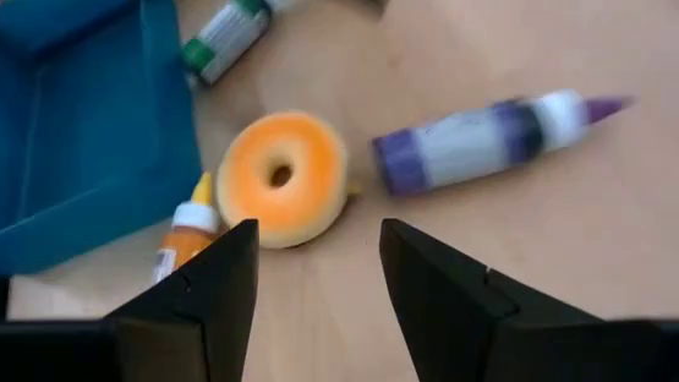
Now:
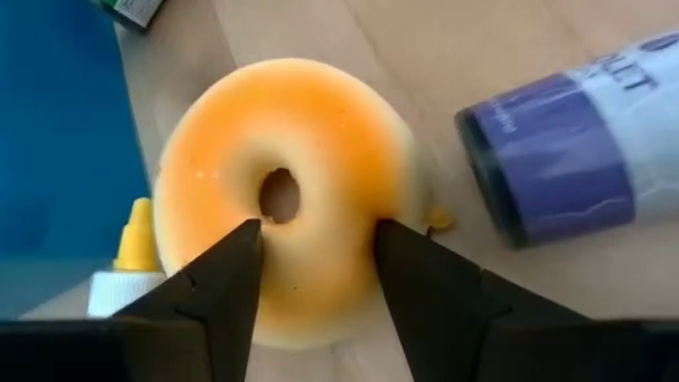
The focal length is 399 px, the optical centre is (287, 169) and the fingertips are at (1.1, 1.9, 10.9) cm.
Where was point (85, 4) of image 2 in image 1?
[179, 67]
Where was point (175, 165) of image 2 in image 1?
[232, 158]
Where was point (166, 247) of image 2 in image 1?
[222, 197]
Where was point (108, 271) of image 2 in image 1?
[187, 203]
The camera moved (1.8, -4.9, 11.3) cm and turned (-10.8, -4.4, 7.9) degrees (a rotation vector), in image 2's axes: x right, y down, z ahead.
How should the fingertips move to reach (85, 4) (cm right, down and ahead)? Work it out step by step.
Match in image 1: (179, 67)
Lens distortion: small
With the camera's turn undone = (179, 67) rotated by (10.8, 4.4, -7.9) degrees = (187, 0)
Parallax in x = 187 − 85 = 102 px
Pixels from centre = 187 − 287 = -100 px
Depth = (focal length × move right − pixels from centre × move ahead) / parallax = (399 × 1.8 − (-100) × 11.3) / 102 = (718.2 − (-1130)) / 102 = 1848.2 / 102 = 18.1 cm
Right of the camera ≈ -9.3 cm
Down from the camera ≈ -7.6 cm
Offset = (right, down, depth) − fingertips = (-9.3, -7.6, 18.1) − (1.1, 1.9, 10.9) = (-10.4, -9.5, 7.2) cm
Between the fingers? no
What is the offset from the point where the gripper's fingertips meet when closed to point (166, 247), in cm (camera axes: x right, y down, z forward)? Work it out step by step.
Match in image 1: (222, 197)
Lens distortion: small
With the camera's turn undone = (222, 197) rotated by (10.8, 4.4, -7.9) degrees = (252, 128)
Parallax in y = 128 − 247 = -119 px
Pixels from centre = 128 − 169 = -41 px
Depth = (focal length × move down − pixels from centre × move ahead) / parallax = (399 × (-4.9) − (-41) × 11.3) / (-119) = (-1955.1 − (-463.3)) / (-119) = -1491.8 / (-119) = 12.5 cm
Right of the camera = (x − centre x) × depth / focal length = (166 − 287) × 12.5 / 399 = -3.8 cm
Down from the camera = (y − centre y) × depth / focal length = (247 − 169) × 12.5 / 399 = 2.4 cm
Offset = (right, down, depth) − fingertips = (-3.8, 2.4, 12.5) − (1.1, 1.9, 10.9) = (-4.9, 0.5, 1.6) cm
Between the fingers? maybe
